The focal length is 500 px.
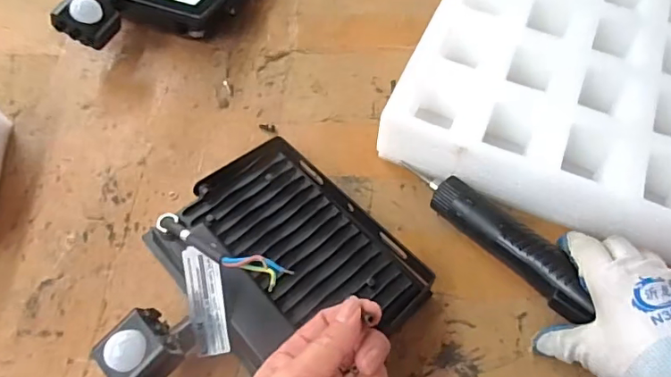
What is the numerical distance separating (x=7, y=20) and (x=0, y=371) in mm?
352

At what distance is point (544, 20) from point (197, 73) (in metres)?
0.334

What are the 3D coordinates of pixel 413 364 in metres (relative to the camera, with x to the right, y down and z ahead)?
(0.056, 0.125, 0.357)

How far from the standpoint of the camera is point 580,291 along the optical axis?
0.341m

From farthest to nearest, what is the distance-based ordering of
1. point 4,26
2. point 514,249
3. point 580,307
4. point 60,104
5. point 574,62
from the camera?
point 4,26 → point 60,104 → point 574,62 → point 514,249 → point 580,307

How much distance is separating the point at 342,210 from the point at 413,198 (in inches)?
2.68

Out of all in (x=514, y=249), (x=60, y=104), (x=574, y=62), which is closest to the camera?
(x=514, y=249)

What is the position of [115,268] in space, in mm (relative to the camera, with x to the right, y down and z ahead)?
(-160, 59, 403)

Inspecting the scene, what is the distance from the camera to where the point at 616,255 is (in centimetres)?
32.5

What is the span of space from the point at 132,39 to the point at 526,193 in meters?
0.409

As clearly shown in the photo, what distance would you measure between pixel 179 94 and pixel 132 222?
13.2 centimetres

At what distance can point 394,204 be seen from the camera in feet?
1.393

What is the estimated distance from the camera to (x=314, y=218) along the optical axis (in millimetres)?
397

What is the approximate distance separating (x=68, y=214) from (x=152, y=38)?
0.200m

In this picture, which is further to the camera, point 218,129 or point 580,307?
point 218,129

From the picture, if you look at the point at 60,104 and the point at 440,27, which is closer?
the point at 440,27

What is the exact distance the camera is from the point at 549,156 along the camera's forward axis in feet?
1.212

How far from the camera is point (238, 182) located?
0.413m

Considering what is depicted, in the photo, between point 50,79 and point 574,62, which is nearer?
point 574,62

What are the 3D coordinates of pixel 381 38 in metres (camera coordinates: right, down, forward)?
(0.051, -0.160, 0.530)

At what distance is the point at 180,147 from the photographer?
18.12 inches

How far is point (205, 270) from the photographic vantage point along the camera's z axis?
0.348 m

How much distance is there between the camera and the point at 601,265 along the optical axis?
0.316m
